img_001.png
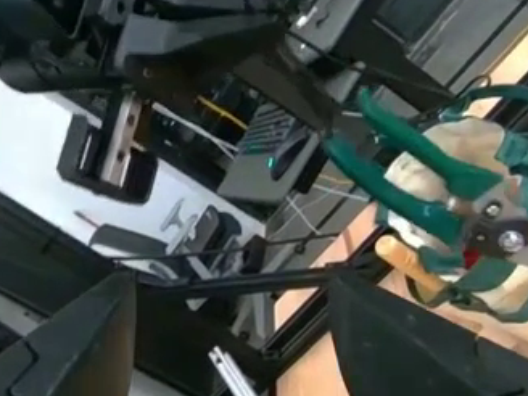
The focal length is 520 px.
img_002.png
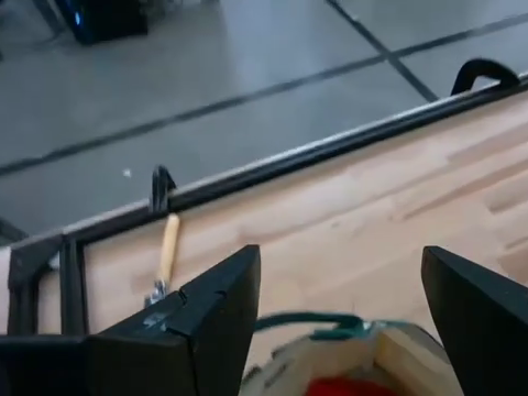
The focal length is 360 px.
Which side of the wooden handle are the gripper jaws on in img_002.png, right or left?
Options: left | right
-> right
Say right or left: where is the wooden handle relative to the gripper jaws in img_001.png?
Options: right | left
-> right
